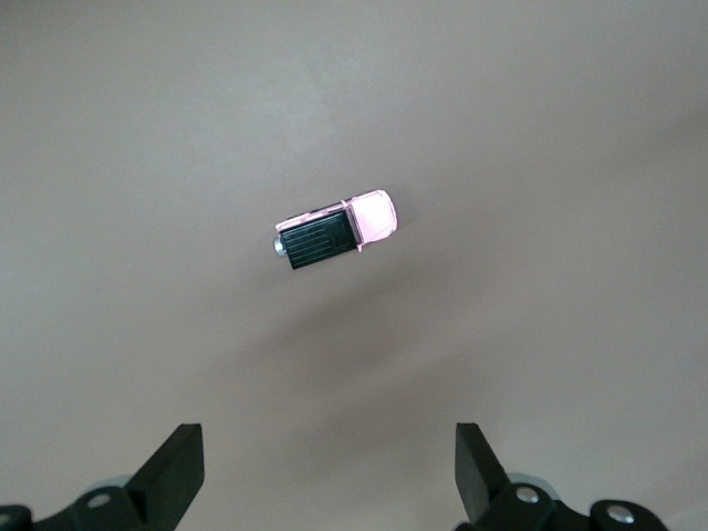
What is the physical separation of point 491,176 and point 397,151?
0.110 m

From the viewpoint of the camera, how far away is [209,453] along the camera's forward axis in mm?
526

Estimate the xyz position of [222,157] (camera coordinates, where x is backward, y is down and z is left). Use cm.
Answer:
(-45.1, -11.9, 14.2)

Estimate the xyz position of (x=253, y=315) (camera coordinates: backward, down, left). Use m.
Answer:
(-0.493, 0.052, 0.119)

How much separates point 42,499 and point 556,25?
80.7 cm

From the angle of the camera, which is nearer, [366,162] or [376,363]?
[366,162]

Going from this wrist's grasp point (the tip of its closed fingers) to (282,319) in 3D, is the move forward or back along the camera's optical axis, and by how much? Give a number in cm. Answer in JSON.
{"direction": "forward", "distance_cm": 33.2}

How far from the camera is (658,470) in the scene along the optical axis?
1.925 feet

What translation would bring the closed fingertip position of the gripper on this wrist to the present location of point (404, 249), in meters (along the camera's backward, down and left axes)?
(-0.325, -0.086, -0.064)

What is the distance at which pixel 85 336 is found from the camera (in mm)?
483

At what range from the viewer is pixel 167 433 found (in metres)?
0.516

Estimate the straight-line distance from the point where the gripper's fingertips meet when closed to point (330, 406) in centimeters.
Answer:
37.7

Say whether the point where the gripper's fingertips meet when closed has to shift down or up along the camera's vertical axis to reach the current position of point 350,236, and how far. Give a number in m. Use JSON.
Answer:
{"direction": "up", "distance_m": 0.097}

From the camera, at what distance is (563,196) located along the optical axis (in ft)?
1.605

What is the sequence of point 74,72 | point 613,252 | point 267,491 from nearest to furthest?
point 74,72 < point 613,252 < point 267,491

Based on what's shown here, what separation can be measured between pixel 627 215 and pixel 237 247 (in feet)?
1.487

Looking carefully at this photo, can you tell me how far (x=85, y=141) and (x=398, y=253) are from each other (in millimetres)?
350

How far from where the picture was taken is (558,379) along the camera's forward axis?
54.1cm

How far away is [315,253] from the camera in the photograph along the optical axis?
440 mm

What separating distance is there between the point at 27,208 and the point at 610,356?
0.697 metres

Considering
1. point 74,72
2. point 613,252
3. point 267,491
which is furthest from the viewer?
point 267,491

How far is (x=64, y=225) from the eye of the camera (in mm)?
454

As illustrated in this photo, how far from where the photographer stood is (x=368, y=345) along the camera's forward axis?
0.512 metres

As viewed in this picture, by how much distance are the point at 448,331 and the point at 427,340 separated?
0.027 m

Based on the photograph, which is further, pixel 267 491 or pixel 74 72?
pixel 267 491

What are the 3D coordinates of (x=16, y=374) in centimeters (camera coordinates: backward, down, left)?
(-48.6, 11.9, 39.0)

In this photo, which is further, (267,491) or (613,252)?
(267,491)
